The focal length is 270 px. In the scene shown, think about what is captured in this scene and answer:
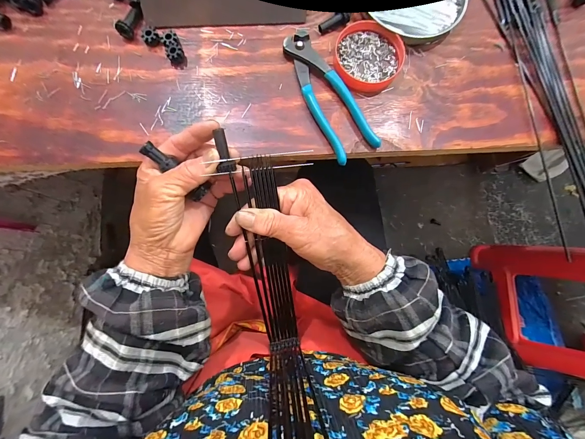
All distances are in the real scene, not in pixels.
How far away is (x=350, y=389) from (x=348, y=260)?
0.10 meters

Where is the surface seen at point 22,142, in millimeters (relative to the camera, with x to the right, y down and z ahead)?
(-290, -83, 293)

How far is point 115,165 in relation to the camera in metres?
0.30

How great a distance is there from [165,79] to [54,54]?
127 mm

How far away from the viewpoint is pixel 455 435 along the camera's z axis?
0.577 feet

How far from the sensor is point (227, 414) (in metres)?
0.19

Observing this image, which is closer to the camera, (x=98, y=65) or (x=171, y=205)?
(x=171, y=205)

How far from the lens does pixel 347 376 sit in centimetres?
23.7

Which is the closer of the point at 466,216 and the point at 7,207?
the point at 7,207

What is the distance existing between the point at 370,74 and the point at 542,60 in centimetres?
22.3

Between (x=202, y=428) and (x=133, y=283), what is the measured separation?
13.1cm

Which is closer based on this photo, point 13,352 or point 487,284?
point 13,352

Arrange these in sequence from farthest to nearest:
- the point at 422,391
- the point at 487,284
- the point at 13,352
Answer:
the point at 487,284, the point at 13,352, the point at 422,391

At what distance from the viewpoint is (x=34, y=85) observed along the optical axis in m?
0.31

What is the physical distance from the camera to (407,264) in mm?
269

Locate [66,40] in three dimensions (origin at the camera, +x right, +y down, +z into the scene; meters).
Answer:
(-0.262, -0.208, 0.317)

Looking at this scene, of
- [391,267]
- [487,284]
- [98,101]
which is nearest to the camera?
[391,267]

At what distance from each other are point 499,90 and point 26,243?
107.0cm

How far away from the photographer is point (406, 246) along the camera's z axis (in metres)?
1.08

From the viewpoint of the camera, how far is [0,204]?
0.68 metres

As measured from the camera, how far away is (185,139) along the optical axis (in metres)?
0.25

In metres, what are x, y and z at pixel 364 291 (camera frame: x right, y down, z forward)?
(0.070, 0.070, 0.265)

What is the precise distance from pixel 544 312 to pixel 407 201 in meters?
0.64
